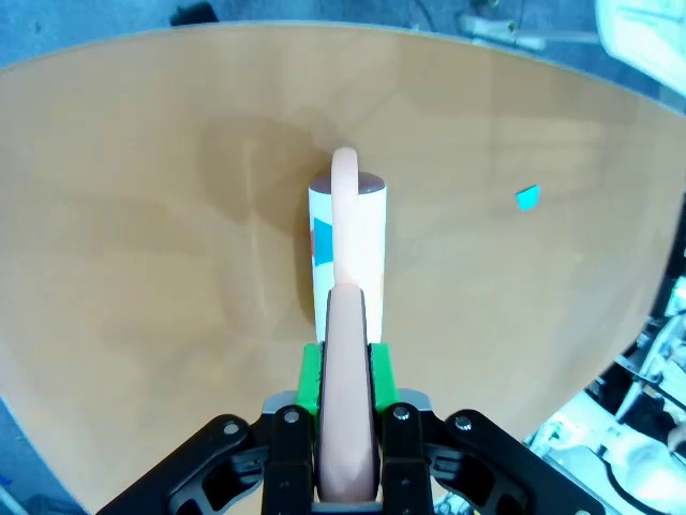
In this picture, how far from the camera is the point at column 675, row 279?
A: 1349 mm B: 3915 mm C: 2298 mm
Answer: A
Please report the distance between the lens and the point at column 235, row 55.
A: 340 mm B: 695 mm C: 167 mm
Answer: C
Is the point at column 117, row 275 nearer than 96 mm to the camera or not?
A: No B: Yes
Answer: A
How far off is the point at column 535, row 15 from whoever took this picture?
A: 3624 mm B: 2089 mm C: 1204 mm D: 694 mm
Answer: C
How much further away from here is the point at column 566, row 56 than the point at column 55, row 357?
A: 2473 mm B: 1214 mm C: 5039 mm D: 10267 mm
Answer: B
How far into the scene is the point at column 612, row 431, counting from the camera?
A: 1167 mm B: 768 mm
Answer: B
